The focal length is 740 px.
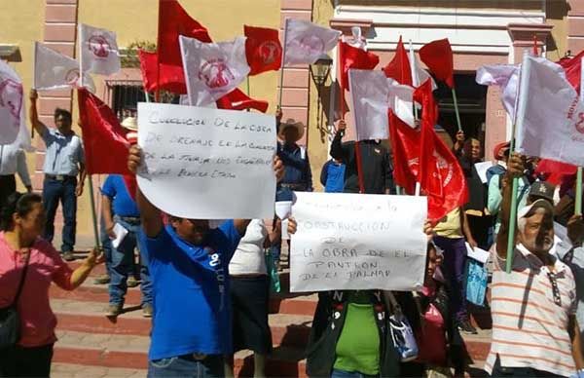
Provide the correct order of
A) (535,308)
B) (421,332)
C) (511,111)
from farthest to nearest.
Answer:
1. (511,111)
2. (421,332)
3. (535,308)

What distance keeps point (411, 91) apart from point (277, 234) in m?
1.93

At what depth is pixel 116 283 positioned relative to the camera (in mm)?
7504

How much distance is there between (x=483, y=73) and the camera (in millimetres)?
7230

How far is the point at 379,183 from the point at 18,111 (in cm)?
360

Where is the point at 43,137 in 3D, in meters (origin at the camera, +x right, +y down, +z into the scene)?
(-3.09, -0.64, 9.18)

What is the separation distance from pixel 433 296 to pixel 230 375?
5.44 feet

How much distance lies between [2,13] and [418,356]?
10.7 metres

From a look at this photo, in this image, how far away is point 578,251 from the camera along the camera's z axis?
4.92 metres

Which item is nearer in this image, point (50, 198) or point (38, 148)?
point (50, 198)

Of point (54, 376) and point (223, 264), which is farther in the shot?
point (54, 376)

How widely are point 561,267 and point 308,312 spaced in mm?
3909

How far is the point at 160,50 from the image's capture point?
188 inches

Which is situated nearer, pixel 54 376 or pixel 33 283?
pixel 33 283

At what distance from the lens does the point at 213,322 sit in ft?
13.1

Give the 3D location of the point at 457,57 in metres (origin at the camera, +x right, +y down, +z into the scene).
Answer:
(2.66, -2.10, 11.84)

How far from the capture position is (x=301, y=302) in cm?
780

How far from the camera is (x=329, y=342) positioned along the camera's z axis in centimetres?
448

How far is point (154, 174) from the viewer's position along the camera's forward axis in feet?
12.8

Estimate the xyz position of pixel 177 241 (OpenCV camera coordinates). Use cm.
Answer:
(-63, 29, 405)

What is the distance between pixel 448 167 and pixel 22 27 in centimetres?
1001

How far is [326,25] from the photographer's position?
12109 mm

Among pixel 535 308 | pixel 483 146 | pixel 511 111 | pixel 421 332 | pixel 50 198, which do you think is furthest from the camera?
pixel 483 146
